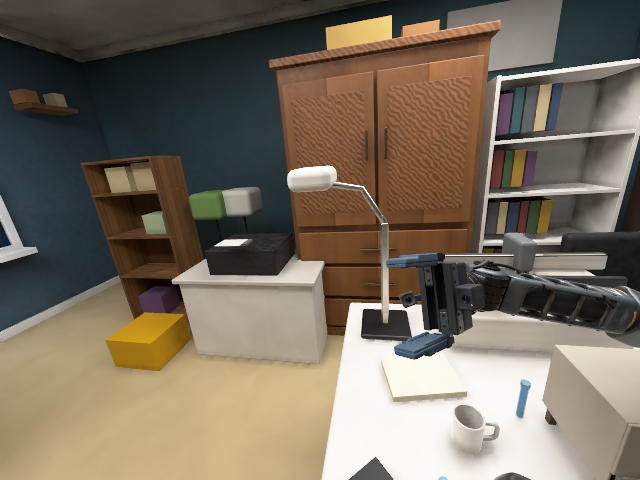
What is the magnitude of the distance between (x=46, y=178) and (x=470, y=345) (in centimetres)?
435.9

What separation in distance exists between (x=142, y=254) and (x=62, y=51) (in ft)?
8.712

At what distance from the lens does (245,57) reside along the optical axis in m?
2.992

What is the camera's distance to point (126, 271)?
2640 mm

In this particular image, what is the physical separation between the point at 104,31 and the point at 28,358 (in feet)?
11.196

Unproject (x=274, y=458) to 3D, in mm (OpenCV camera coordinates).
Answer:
(-237, 1140, 1361)

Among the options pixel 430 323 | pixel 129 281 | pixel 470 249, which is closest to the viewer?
pixel 430 323

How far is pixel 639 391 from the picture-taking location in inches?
19.93

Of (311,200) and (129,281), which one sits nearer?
(311,200)

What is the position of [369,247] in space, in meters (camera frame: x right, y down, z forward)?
(0.368, 0.056, 1.941)

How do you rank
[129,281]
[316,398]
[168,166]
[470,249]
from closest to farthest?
[316,398] < [470,249] < [168,166] < [129,281]

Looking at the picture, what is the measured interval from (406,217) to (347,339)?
1.065 m

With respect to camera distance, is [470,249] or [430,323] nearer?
[430,323]

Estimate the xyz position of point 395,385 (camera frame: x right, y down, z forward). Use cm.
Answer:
(23.4, 45.1, 80.9)

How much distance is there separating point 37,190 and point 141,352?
2.462m

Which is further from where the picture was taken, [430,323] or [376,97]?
[376,97]

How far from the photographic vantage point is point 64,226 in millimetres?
3163

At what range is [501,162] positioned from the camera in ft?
5.663

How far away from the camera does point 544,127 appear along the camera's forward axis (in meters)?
1.623

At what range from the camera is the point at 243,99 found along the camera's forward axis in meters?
3.140

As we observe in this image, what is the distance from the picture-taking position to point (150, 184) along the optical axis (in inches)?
91.19

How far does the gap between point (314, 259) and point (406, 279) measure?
0.715 m

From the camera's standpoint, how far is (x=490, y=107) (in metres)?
1.647
